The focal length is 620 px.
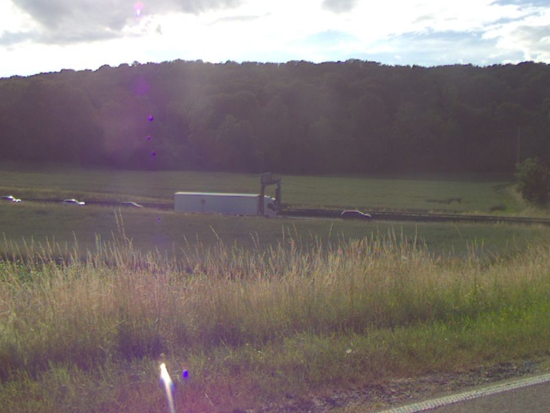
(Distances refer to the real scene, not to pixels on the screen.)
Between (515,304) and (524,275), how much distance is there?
1.43 meters

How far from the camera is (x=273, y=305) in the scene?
6.95 m

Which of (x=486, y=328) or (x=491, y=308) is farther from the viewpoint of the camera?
(x=491, y=308)

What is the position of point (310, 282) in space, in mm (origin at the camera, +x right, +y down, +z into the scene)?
(394, 876, 7661)

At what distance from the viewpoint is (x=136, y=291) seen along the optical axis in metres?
6.12

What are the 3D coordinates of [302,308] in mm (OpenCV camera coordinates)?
(274, 1088, 7152)

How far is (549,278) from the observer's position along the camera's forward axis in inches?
435

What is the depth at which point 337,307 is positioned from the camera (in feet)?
25.1

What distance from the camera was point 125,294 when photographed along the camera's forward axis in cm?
593

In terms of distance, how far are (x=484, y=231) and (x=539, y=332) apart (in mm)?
64506

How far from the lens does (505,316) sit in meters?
7.63

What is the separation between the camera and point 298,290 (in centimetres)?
720

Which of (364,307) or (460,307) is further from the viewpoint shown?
(460,307)

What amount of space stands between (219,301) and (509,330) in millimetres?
3002

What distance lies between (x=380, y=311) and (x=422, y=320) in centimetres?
81

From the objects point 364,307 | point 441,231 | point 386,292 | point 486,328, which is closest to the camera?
point 486,328

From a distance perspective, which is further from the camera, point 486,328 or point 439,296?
point 439,296

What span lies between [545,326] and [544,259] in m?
4.70

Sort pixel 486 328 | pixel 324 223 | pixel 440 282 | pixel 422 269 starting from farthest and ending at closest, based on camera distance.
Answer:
pixel 324 223 > pixel 422 269 > pixel 440 282 > pixel 486 328

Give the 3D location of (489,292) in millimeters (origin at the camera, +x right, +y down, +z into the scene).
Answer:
(2875, 1128, 9300)

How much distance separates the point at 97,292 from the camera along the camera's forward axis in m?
6.50

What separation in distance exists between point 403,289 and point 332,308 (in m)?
1.22

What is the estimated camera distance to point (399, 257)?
8445 mm
